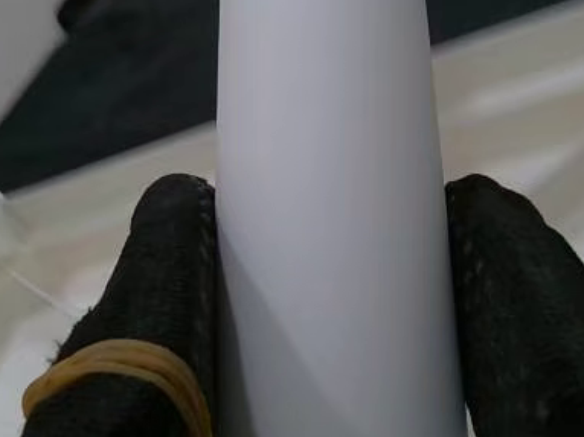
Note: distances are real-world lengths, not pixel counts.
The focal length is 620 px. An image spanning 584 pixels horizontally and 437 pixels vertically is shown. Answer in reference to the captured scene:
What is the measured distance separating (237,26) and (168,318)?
4.8cm

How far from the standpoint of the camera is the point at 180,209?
8.5 cm

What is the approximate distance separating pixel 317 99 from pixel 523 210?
31 millimetres

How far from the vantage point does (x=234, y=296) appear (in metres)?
0.080

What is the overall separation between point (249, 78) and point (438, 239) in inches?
1.37

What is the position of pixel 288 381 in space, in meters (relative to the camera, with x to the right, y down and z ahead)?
(0.000, 0.019, 0.074)

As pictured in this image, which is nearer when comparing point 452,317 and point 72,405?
point 72,405

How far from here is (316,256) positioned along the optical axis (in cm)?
7.7

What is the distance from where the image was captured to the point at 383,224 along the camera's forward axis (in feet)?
0.256

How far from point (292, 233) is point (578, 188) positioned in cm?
17.5

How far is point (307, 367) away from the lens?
7.4 centimetres

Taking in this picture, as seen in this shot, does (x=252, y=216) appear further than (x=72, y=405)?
Yes

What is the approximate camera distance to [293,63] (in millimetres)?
85

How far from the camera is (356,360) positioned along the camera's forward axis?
7.3 centimetres

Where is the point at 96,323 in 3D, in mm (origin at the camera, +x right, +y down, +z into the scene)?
(-21, 11, 66)

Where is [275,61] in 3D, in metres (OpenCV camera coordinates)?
(-0.002, -0.022, 0.086)

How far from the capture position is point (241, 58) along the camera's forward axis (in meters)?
0.090

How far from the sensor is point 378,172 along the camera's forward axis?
0.080m

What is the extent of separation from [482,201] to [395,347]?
24 millimetres

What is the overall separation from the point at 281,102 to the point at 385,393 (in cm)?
4.0
